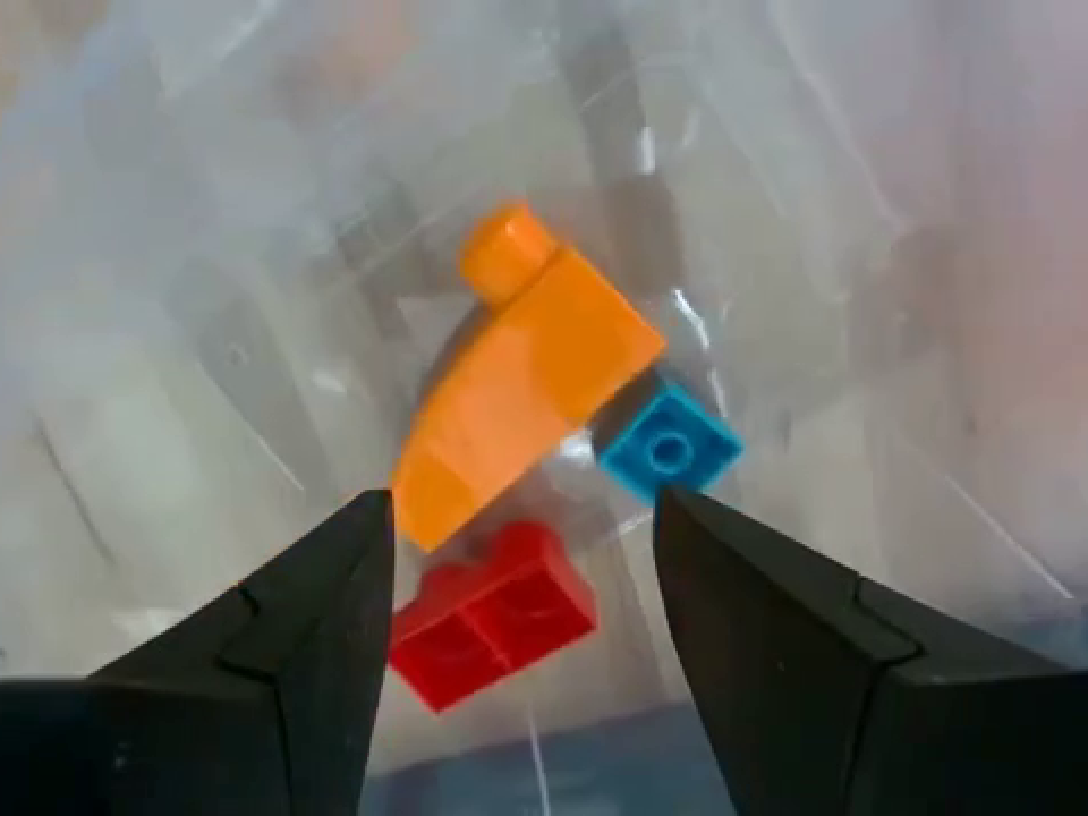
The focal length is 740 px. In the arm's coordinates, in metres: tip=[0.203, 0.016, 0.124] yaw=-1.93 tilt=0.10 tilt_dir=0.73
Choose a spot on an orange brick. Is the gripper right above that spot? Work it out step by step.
Orange brick: pixel (529, 388)
Spot straight below the gripper: (542, 359)
Offset right in the image ≈ -0.003 m
Offset up in the image ≈ -0.009 m
Image right, in the arm's axes = (cos(yaw), sin(yaw)) = (cos(-1.93), sin(-1.93)) = (-0.352, -0.936)
Image up, in the arm's axes = (-sin(yaw), cos(yaw)) = (0.936, -0.352)
Move = offset right * image right + offset up * image up = -0.003 * (-0.352, -0.936) + (-0.009) * (0.936, -0.352) = (-0.007, 0.006) m
Goal = tip + move = (0.203, 0.016) + (-0.007, 0.006) = (0.196, 0.022) m
Length of the move = sqrt((-0.007)^2 + 0.006^2) = 0.009 m
Lined up (within 0.02 m)? 0.009 < 0.02, so yes
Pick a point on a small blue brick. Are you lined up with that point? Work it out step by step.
Small blue brick: pixel (669, 445)
Spot straight below the gripper: (542, 359)
Offset right in the image ≈ 0.040 m
Offset up in the image ≈ -0.029 m
Image right, in the arm's axes = (cos(yaw), sin(yaw)) = (cos(-1.93), sin(-1.93)) = (-0.352, -0.936)
Image up, in the arm's axes = (-sin(yaw), cos(yaw)) = (0.936, -0.352)
Move = offset right * image right + offset up * image up = 0.040 * (-0.352, -0.936) + (-0.029) * (0.936, -0.352) = (-0.041, -0.027) m
Goal = tip + move = (0.203, 0.016) + (-0.041, -0.027) = (0.162, -0.011) m
Length of the move = sqrt((-0.041)^2 + (-0.027)^2) = 0.049 m
Lined up (within 0.02 m)? 0.049 >= 0.02, so no
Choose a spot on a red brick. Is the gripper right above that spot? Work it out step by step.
Red brick: pixel (486, 617)
Spot straight below the gripper: (542, 359)
Offset right in the image ≈ -0.014 m
Offset up in the image ≈ -0.084 m
Image right, in the arm's axes = (cos(yaw), sin(yaw)) = (cos(-1.93), sin(-1.93)) = (-0.352, -0.936)
Image up, in the arm's axes = (-sin(yaw), cos(yaw)) = (0.936, -0.352)
Move = offset right * image right + offset up * image up = -0.014 * (-0.352, -0.936) + (-0.084) * (0.936, -0.352) = (-0.074, 0.043) m
Goal = tip + move = (0.203, 0.016) + (-0.074, 0.043) = (0.129, 0.059) m
Length of the move = sqrt((-0.074)^2 + 0.043^2) = 0.086 m
Lined up (within 0.02 m)? 0.086 >= 0.02, so no
